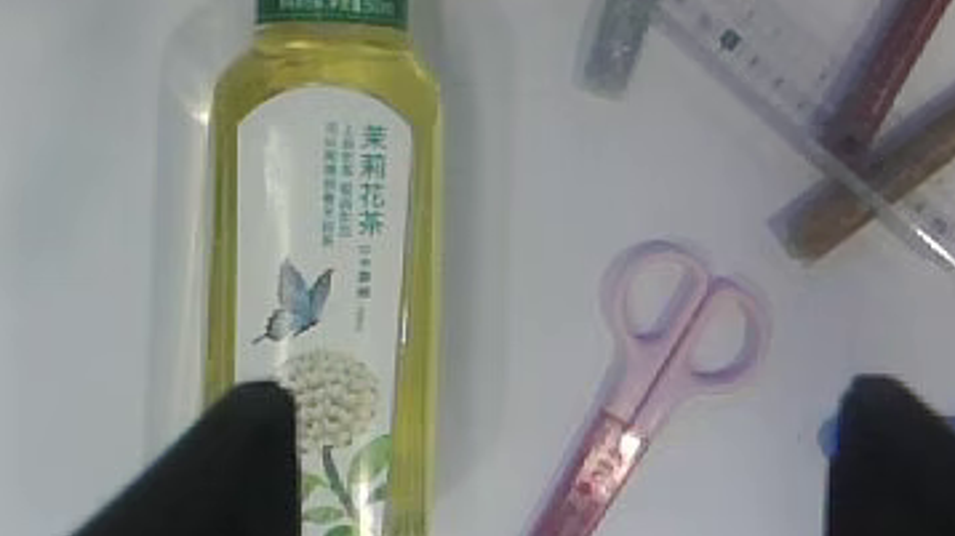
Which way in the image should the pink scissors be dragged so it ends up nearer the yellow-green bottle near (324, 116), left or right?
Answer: left
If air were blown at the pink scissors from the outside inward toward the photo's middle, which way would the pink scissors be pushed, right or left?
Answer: left
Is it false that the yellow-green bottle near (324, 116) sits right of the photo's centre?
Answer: yes
